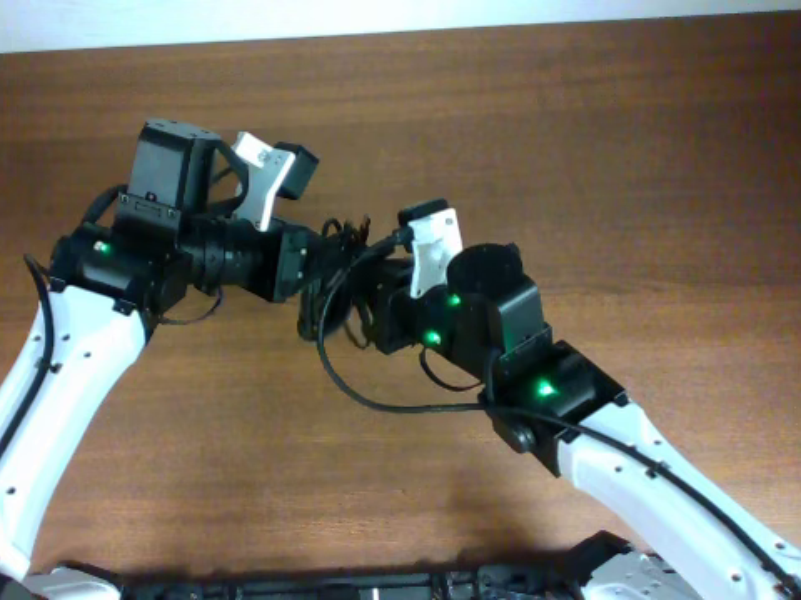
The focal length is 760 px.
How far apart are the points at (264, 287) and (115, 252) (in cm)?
15.3
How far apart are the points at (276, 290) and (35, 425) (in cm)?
23.3
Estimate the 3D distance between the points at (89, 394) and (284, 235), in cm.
20.9
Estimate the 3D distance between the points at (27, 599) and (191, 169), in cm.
30.7
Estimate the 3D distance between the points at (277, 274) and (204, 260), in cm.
6.0
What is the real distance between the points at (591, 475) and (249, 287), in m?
0.306
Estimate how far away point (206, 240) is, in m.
0.601
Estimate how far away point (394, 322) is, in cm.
67.7
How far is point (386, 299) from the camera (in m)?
0.658
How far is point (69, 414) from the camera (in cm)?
45.9
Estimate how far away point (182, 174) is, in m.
0.552
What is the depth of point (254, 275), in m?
0.634
